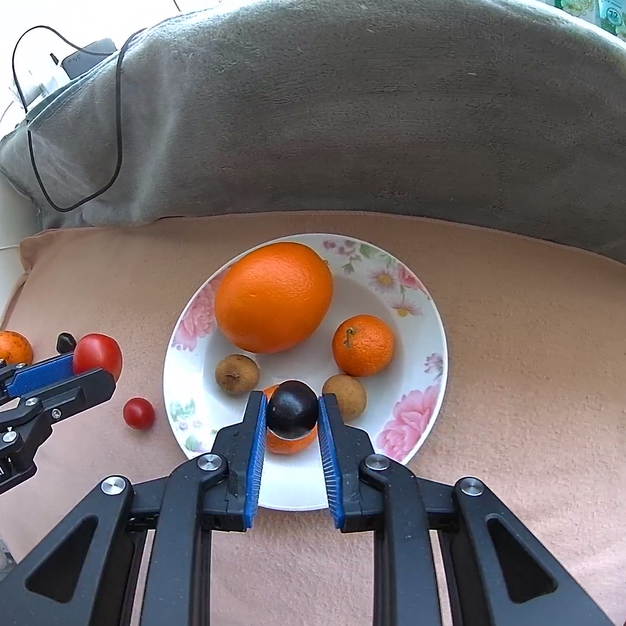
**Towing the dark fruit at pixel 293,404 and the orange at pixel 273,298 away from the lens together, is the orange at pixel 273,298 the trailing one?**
no

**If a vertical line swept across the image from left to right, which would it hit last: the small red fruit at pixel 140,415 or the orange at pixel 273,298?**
the orange

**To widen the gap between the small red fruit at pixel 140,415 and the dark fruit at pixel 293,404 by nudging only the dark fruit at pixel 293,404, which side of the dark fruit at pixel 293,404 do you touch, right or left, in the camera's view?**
left

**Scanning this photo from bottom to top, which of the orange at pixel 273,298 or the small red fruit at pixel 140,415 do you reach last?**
the orange

